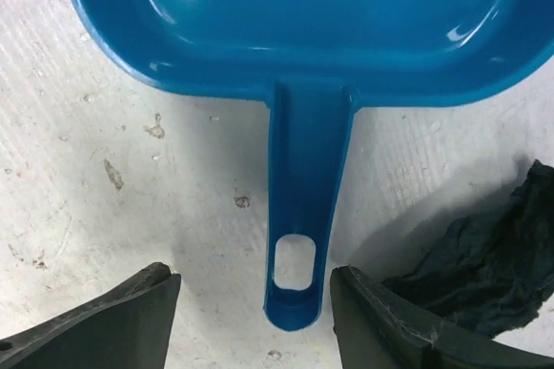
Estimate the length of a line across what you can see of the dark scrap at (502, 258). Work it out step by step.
Actual span ~ 4.0 cm
Edge pixels: (466, 216), (542, 304)
Span in pixels = sqrt((542 - 466)**2 + (304 - 216)**2) = 116 px
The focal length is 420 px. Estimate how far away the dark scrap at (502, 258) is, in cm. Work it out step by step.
Distance = focal length * actual span / span in pixels = 420 * 4.0 / 116 = 14.5 cm
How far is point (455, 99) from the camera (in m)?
0.11
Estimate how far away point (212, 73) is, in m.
0.11
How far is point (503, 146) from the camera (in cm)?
12.9
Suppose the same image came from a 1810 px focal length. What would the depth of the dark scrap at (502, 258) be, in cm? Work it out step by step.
Distance = focal length * actual span / span in pixels = 1810 * 4.0 / 116 = 62.4 cm
